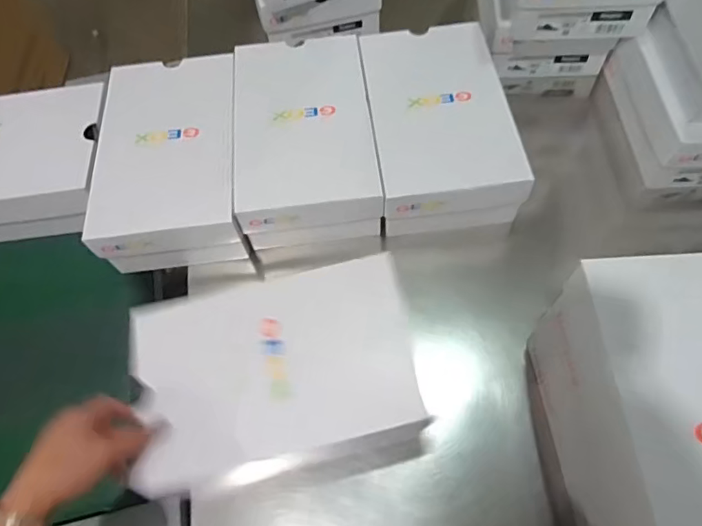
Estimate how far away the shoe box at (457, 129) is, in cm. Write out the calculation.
Edge pixels: (432, 27), (460, 230)
True size: about 28.3 cm
Apparent size = sqrt((460 - 432)^2 + (230 - 27)^2) = 205 px
Focal length: about 510 px
Distance from the camera = focal length * true size / apparent size = 510 * 28.3 / 205 = 70.4 cm
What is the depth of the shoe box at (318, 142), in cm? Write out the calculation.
Edge pixels: (308, 39), (308, 243)
True size: about 28.9 cm
Apparent size = 243 - 39 = 204 px
Distance from the camera = focal length * true size / apparent size = 510 * 28.9 / 204 = 72.2 cm
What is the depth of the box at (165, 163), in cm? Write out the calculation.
Edge pixels: (161, 63), (161, 269)
True size: about 29.0 cm
Apparent size = 269 - 63 = 206 px
Distance from the camera = focal length * true size / apparent size = 510 * 29.0 / 206 = 71.8 cm
